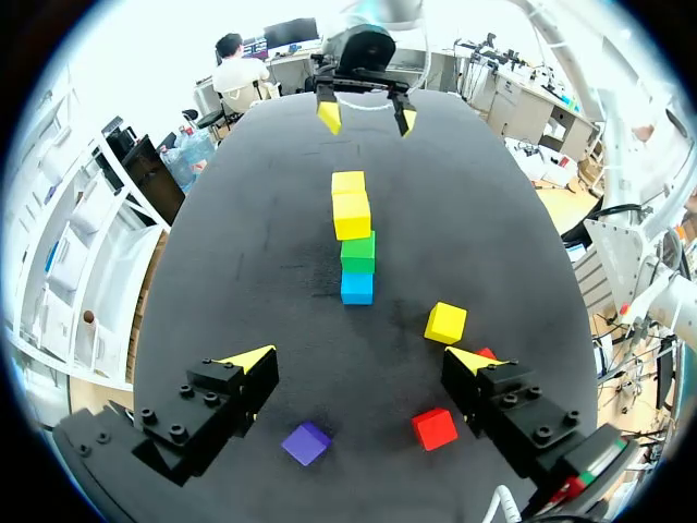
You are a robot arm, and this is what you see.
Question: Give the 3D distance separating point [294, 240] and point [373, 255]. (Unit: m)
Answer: 0.129 m

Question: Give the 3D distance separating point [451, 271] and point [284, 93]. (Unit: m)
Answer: 3.139 m

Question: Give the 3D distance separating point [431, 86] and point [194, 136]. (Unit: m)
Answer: 2.662 m

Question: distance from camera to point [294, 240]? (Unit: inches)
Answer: 11.2 in

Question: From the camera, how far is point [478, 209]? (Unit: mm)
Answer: 304 mm

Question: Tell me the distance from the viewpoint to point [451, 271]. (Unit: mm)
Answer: 257 mm

